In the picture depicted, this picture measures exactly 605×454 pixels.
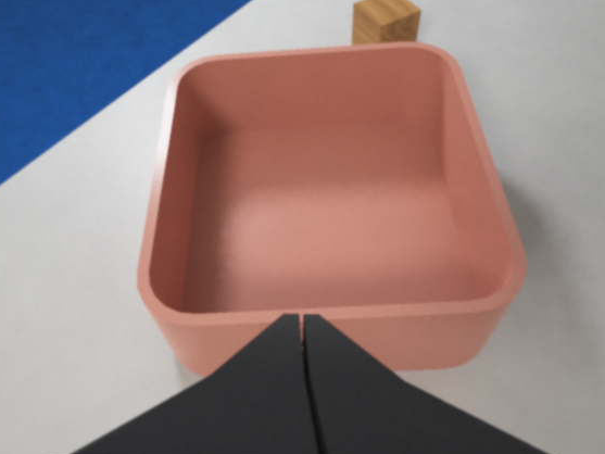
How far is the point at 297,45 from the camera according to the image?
1.851 feet

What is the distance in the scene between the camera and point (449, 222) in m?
0.414

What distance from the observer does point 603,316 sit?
14.38 inches

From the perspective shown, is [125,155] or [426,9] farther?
[426,9]

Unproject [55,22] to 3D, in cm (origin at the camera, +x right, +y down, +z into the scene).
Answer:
(-106.2, -88.2, 220.4)

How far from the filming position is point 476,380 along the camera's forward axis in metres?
0.342

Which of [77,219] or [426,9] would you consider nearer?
[77,219]

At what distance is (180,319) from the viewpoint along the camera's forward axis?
283 millimetres

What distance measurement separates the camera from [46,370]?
0.355 metres

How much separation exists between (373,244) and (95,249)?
22.3 centimetres

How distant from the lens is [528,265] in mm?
391

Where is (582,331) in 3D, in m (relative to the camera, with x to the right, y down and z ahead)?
(0.191, 0.072, 0.359)

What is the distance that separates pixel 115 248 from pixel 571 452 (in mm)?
349

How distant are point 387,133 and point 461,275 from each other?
156 mm

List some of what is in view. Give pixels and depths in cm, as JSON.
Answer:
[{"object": "cube", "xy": [385, 20], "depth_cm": 50.2}, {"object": "bin", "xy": [327, 206], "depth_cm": 42.7}]

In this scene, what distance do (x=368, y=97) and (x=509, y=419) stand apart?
278 millimetres

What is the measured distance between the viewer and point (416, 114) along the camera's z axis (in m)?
0.469
